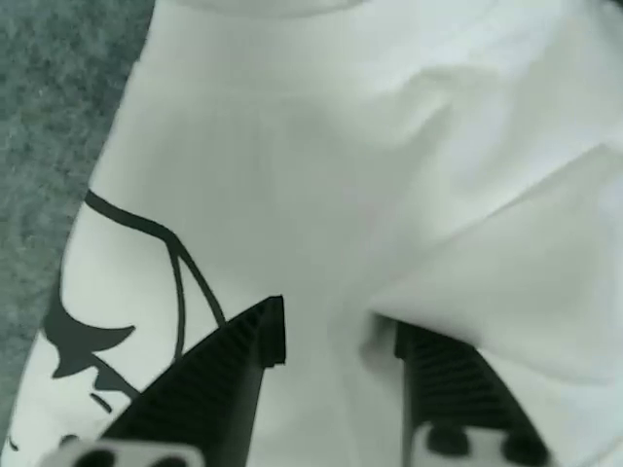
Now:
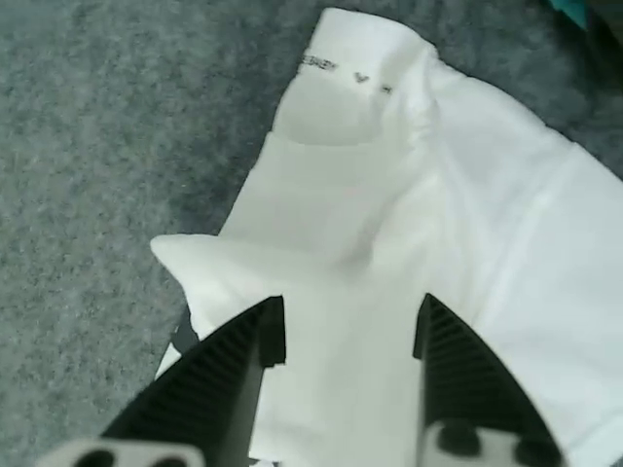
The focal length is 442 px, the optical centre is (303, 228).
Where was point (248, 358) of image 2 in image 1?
on the gripper
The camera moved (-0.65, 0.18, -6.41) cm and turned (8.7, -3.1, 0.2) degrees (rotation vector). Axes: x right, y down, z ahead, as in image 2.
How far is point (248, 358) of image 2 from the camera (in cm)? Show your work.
Same point in image 1: it moves with the camera, so can't triangulate
Depth by eye ≈ 10.7 cm
